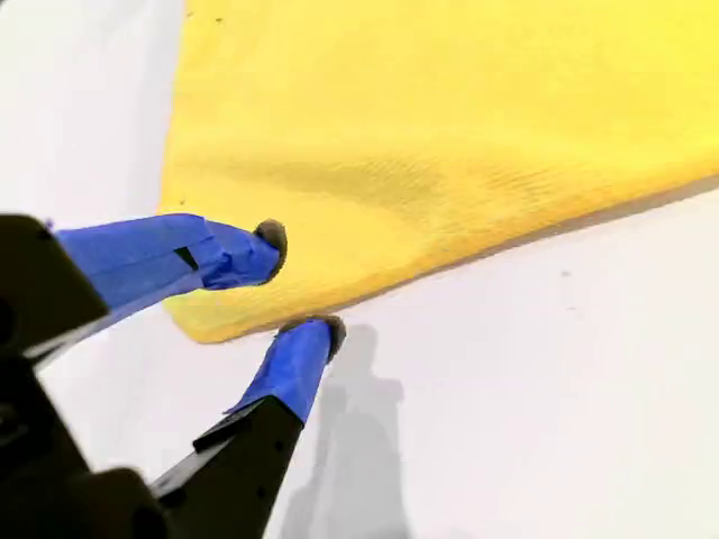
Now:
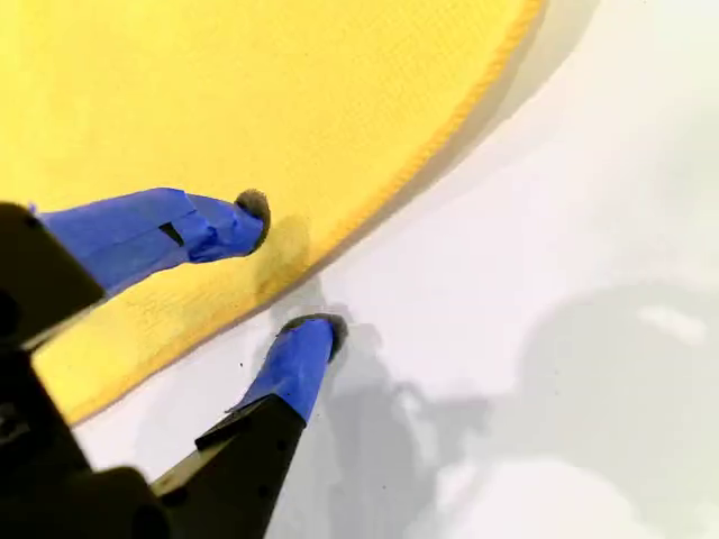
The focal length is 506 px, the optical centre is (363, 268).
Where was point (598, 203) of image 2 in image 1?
out of view
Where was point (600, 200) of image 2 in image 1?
out of view
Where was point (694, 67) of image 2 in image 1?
out of view
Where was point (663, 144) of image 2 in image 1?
out of view
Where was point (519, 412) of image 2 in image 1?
out of view
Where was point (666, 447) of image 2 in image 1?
out of view
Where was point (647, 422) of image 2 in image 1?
out of view
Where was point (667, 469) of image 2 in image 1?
out of view
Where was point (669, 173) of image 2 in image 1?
out of view
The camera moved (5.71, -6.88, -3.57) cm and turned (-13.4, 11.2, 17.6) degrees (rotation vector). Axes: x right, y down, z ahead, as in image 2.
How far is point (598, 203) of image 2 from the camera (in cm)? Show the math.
In image 1: out of view, so can't triangulate
Estimated depth ≈ 12.8 cm
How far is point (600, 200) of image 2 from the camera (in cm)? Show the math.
In image 1: out of view, so can't triangulate
Estimated depth ≈ 12.7 cm
